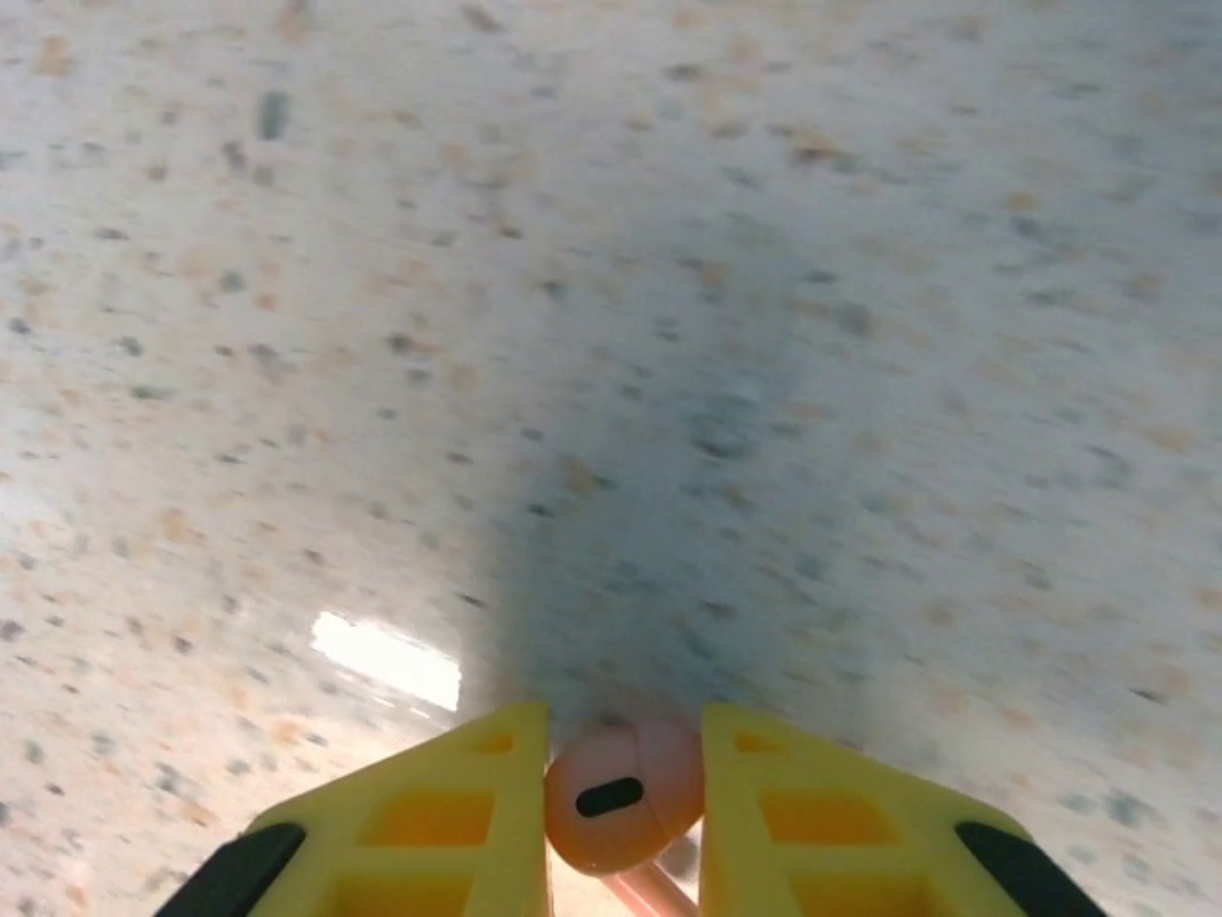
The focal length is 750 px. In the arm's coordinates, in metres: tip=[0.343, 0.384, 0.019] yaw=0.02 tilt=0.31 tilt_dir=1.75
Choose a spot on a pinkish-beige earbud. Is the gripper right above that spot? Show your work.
Pinkish-beige earbud: pixel (623, 793)
Spot straight below the gripper: (624, 743)
Error right in the image ≈ 0.000 m
Error up in the image ≈ -0.002 m
Image right, in the arm's axes = (cos(yaw), sin(yaw)) = (cos(0.02), sin(0.02)) = (1.000, 0.020)
Image up, in the arm's axes = (-sin(yaw), cos(yaw)) = (-0.020, 1.000)
Move = error right × image right + error up × image up = 0.000 × (1.000, 0.020) + (-0.002) × (-0.020, 1.000) = (0.000, -0.002) m
Target = tip + move = (0.343, 0.384) + (0.000, -0.002) = (0.343, 0.382) m
Length of the move = √(0.000² + (-0.002)²) = 0.002 m
Lined up (within 0.02 m)? 0.002 < 0.02, so yes
